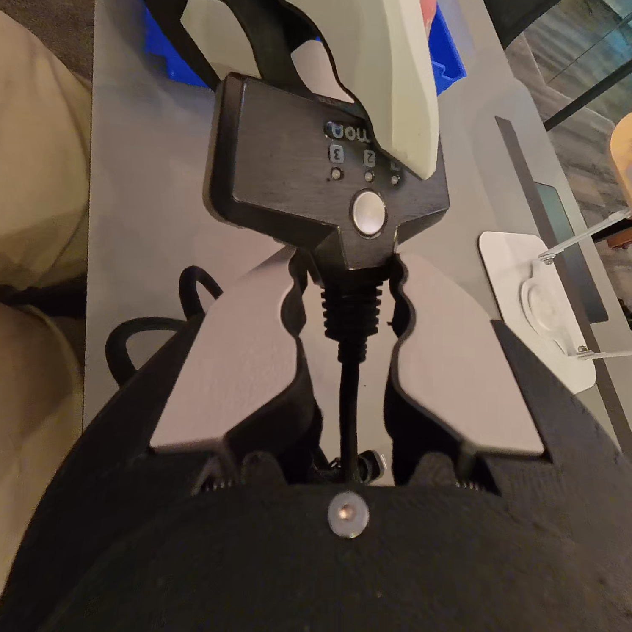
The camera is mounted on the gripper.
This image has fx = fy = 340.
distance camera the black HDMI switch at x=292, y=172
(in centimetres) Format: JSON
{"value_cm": 9.6}
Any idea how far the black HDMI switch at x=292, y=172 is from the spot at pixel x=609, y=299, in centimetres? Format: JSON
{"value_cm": 68.3}
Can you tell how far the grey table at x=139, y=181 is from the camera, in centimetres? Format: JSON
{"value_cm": 25.7}
